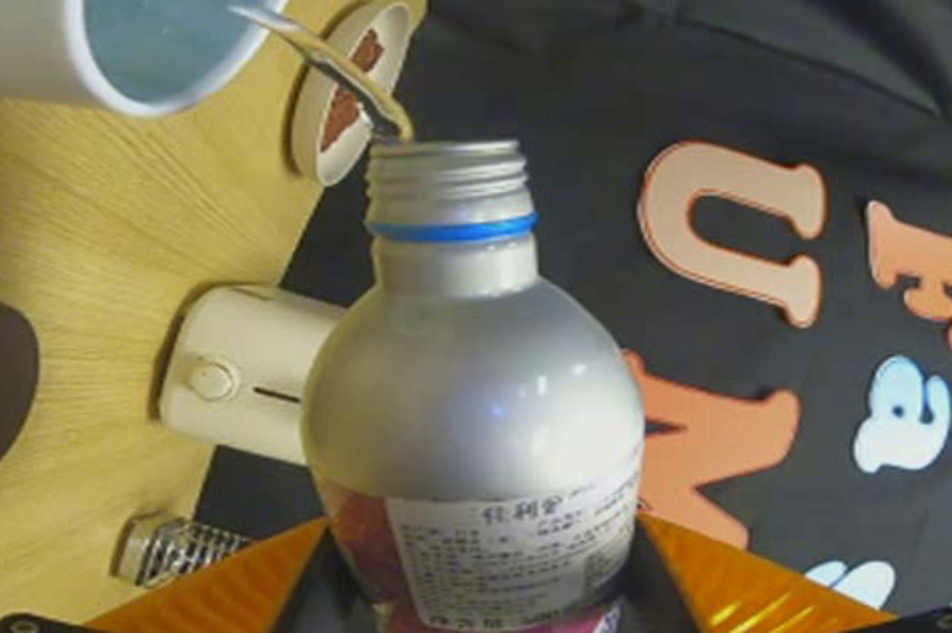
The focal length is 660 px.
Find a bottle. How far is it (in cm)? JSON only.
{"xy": [476, 421], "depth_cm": 9.7}
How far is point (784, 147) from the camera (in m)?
0.86
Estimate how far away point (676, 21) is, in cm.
84.1
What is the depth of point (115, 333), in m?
0.33
